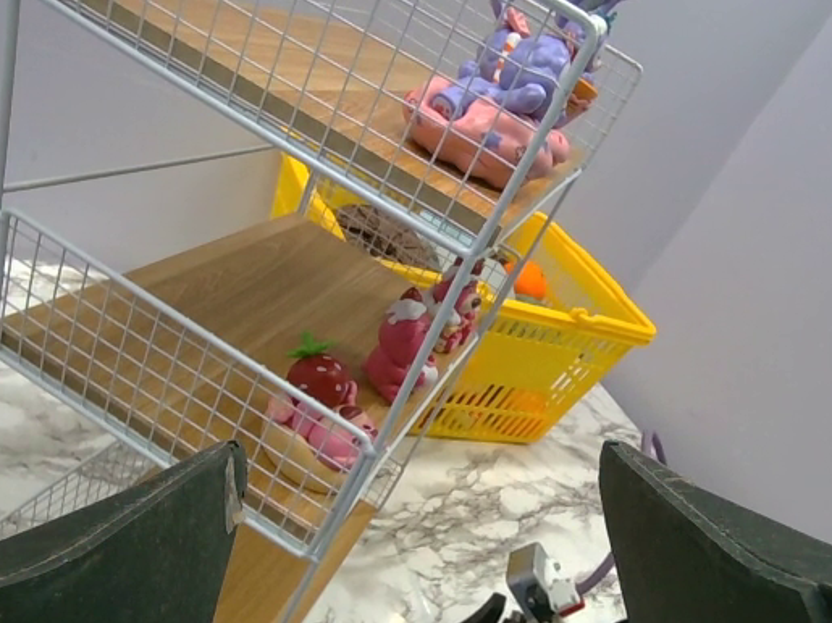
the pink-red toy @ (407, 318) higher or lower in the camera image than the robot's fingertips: higher
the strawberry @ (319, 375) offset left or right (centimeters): 5.5 left
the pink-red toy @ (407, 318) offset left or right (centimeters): 1.7 left
